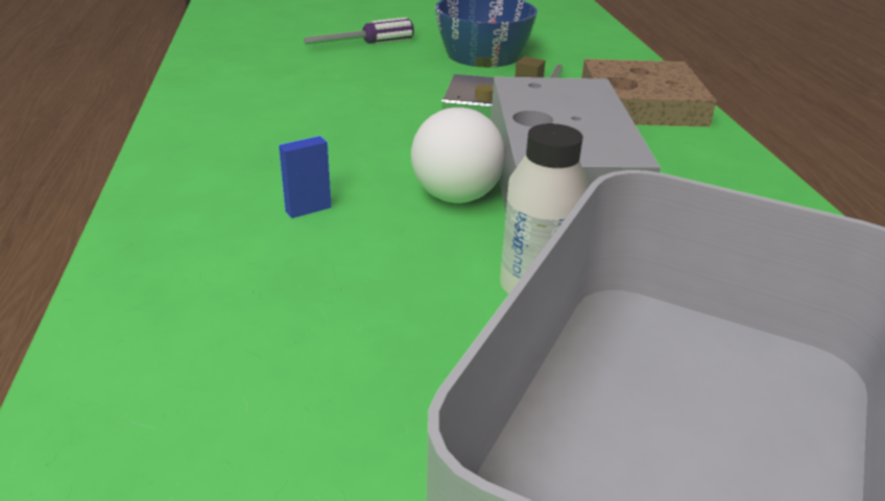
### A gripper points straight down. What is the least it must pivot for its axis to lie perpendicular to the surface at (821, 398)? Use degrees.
0

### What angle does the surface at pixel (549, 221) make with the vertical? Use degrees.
1

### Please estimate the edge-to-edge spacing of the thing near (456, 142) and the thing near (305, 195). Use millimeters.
58

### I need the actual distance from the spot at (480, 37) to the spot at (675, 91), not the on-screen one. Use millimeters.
202

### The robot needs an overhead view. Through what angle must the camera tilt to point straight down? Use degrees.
56

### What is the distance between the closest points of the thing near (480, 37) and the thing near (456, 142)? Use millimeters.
231

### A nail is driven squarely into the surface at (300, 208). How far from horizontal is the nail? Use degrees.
0

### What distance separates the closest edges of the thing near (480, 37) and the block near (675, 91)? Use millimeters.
71

